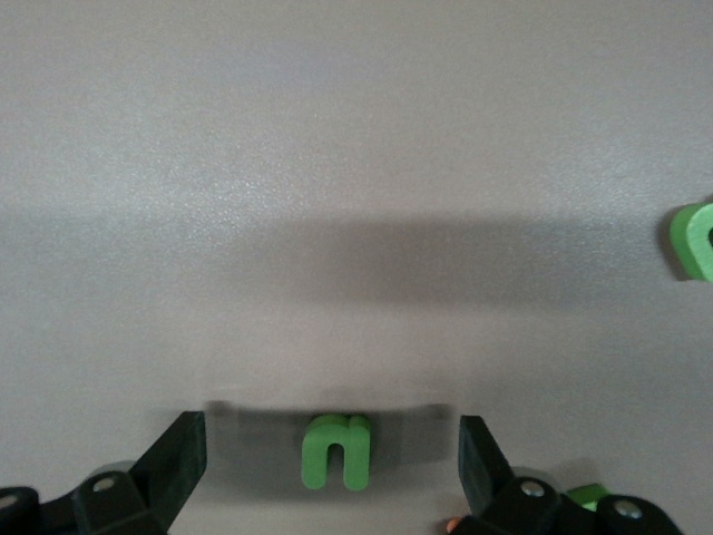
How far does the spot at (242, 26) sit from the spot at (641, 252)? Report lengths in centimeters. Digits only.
15.5

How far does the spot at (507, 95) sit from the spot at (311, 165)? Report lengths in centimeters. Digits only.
7.0

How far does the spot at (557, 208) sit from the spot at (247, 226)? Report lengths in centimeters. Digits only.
10.6

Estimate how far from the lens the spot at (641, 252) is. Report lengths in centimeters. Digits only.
14.9

